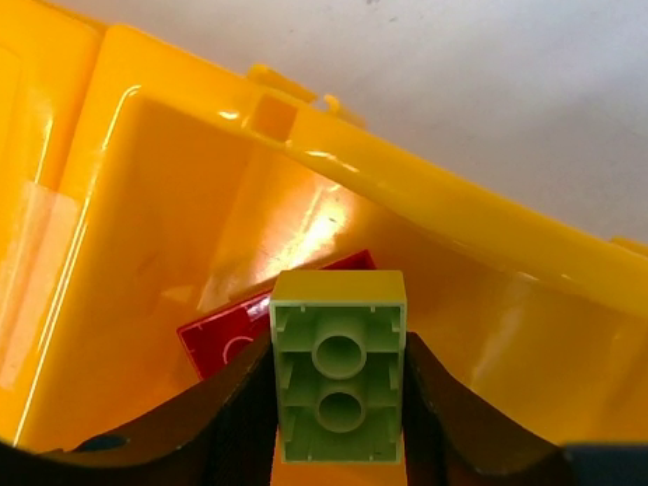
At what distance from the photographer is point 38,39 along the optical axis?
102 millimetres

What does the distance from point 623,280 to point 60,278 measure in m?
0.104

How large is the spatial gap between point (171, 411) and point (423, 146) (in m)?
0.110

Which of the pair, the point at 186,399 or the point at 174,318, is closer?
the point at 186,399

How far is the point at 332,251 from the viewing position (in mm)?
175

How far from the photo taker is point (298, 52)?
171 millimetres

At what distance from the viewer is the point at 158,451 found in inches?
2.71

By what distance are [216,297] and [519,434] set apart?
4.91 inches

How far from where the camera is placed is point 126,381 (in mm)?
150

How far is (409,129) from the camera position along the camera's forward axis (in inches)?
6.58

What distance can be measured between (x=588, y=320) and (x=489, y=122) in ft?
0.222

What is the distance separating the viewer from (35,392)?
11.6cm

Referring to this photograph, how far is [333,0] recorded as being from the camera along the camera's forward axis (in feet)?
0.545

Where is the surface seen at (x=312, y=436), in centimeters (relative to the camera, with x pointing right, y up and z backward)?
(-0.3, -4.7, -13.2)

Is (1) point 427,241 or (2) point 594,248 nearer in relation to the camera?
(2) point 594,248

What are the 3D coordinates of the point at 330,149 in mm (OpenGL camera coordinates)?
(1, 16, -95)

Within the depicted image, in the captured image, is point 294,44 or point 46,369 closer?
point 46,369
